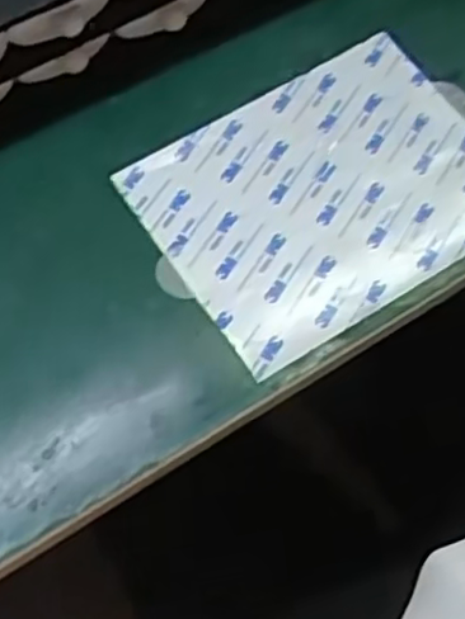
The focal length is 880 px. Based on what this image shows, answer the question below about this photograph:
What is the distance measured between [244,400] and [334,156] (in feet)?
0.471

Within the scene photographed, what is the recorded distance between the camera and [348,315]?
42.6 centimetres

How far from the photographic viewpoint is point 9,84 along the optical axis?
45.9 cm

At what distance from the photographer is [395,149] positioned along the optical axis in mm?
469

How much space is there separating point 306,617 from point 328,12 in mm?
363

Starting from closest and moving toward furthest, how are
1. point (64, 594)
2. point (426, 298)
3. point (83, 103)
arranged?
point (426, 298) → point (83, 103) → point (64, 594)

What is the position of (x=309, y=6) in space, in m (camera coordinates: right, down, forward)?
(0.043, -0.171, 0.517)

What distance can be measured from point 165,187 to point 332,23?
0.142m

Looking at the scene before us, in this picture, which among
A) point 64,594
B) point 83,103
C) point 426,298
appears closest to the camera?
point 426,298

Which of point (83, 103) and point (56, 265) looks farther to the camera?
point (83, 103)

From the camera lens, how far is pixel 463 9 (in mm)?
513

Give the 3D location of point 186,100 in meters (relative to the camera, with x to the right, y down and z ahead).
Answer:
(-0.025, -0.111, 0.482)

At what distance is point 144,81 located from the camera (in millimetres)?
493

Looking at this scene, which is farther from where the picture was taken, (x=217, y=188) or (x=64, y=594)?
(x=64, y=594)

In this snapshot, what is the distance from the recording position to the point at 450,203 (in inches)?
17.79

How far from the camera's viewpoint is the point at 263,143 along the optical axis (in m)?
0.470

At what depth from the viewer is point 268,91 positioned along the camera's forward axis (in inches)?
19.14

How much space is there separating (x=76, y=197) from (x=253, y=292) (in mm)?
106

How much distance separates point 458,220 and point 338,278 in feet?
0.228

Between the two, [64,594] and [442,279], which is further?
[64,594]

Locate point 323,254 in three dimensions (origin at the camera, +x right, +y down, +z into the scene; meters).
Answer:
(0.045, -0.027, 0.439)

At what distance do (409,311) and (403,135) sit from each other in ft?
0.332

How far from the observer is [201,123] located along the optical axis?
475 mm
